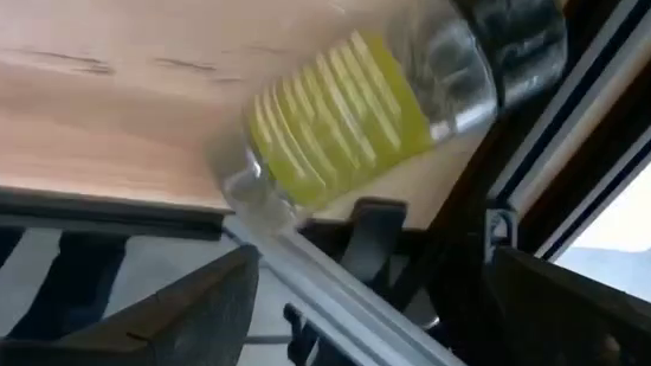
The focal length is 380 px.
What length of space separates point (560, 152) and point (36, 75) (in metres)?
0.213

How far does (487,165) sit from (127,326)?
0.162 m

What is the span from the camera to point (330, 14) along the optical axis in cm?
13.2

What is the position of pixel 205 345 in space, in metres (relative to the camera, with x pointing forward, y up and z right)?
(0.074, -0.031, -0.023)

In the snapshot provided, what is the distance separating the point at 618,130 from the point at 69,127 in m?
0.229

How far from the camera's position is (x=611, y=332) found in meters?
0.063

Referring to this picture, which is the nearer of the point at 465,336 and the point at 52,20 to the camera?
the point at 52,20

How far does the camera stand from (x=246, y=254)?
99 millimetres

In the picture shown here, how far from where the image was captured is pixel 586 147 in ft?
0.586

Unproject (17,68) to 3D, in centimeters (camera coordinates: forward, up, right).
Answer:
(12.7, 3.7, -9.9)

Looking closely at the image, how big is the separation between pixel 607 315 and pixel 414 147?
0.072 m

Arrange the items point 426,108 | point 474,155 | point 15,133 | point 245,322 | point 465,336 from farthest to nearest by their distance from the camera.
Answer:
point 474,155
point 465,336
point 15,133
point 426,108
point 245,322

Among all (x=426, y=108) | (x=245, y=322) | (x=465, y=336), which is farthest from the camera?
(x=465, y=336)

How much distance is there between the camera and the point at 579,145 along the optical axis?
0.582 ft

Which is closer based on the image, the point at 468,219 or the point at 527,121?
the point at 527,121

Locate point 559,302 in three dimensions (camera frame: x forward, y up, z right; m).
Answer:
(0.076, -0.025, 0.048)

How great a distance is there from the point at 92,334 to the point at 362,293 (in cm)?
11.6

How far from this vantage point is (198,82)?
0.140 m

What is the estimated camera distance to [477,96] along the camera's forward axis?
0.380 feet

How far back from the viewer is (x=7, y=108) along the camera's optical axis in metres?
0.135

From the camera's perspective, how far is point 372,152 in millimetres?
125

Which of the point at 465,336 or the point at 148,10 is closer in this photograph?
the point at 148,10

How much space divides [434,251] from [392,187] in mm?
43
